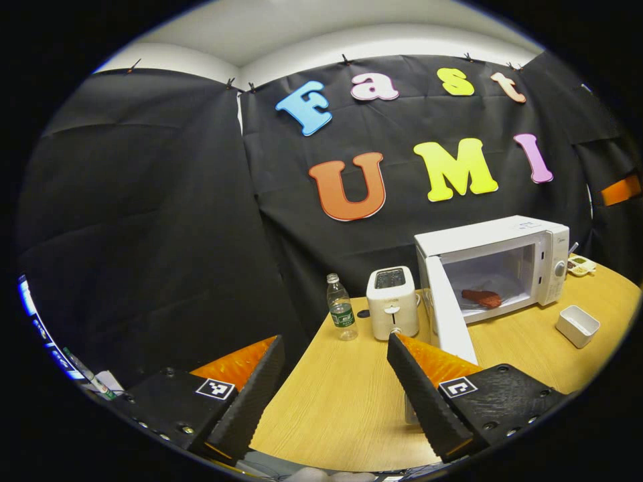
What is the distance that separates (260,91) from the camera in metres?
0.82

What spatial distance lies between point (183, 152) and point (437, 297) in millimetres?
863

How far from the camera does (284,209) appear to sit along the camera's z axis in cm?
83.3

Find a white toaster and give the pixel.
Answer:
[392, 302]

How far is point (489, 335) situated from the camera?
1.091ft

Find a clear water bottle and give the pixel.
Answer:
[341, 308]

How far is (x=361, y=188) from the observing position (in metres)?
0.80

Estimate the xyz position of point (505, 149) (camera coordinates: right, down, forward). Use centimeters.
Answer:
(82.1, -48.4, 61.3)

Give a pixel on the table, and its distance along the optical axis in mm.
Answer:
(342, 401), 298 mm

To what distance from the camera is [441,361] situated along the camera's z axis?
0.09 metres

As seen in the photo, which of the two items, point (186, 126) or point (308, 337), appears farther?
point (308, 337)

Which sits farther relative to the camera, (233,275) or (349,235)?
(349,235)

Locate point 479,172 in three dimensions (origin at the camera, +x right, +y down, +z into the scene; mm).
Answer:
(666, -339, 684)

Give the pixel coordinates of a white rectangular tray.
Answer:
(577,326)

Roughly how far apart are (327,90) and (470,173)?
778 mm

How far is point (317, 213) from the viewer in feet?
2.75

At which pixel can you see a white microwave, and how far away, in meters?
(520, 252), 0.381 meters

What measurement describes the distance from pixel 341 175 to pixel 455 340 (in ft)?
2.55

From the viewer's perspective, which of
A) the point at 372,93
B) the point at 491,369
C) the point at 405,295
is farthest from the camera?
the point at 372,93

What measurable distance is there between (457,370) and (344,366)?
16.53 inches

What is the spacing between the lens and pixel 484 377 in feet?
0.18

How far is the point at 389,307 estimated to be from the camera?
44.4 cm
